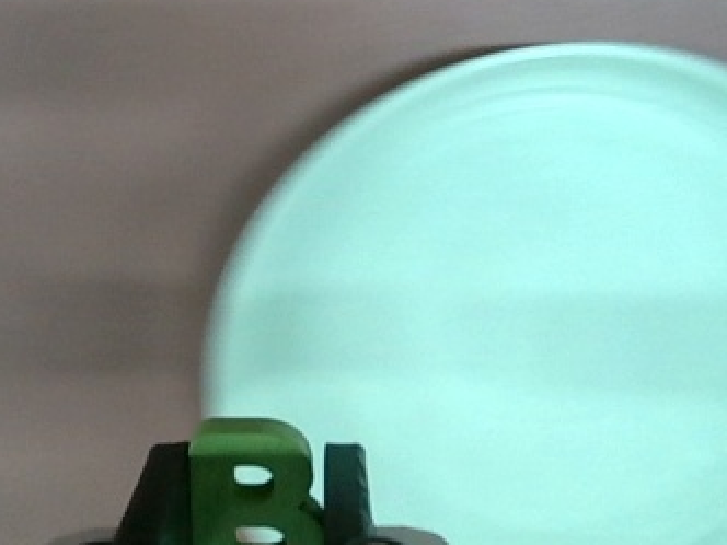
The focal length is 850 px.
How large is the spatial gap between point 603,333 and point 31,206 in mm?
179

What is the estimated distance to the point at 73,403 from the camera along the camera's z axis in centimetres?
27.5

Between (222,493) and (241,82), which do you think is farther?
(241,82)

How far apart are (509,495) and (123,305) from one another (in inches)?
5.41

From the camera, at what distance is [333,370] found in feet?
0.87

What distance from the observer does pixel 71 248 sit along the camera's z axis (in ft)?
0.84

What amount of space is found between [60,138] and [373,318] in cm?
10.9

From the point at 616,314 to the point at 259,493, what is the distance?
0.501ft

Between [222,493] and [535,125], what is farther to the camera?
[535,125]

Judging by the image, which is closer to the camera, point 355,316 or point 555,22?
point 555,22

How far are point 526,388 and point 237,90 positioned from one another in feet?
0.42

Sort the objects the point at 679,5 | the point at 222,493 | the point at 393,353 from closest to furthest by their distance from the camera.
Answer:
the point at 222,493 < the point at 679,5 < the point at 393,353

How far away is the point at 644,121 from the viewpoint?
0.796 ft

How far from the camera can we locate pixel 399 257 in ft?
0.84

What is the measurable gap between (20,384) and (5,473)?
0.03 meters

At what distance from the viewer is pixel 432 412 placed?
0.899 ft

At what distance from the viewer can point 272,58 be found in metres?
0.24

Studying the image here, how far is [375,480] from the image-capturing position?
0.28 meters

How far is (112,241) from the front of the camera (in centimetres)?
25.6

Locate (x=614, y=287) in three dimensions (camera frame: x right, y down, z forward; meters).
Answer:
(0.075, 0.004, 0.262)

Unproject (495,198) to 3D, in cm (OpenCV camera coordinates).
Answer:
(3.9, -2.2, 25.1)

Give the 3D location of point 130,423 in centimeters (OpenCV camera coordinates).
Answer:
(-7.6, 4.9, 27.7)

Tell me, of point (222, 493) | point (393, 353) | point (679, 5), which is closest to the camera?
point (222, 493)
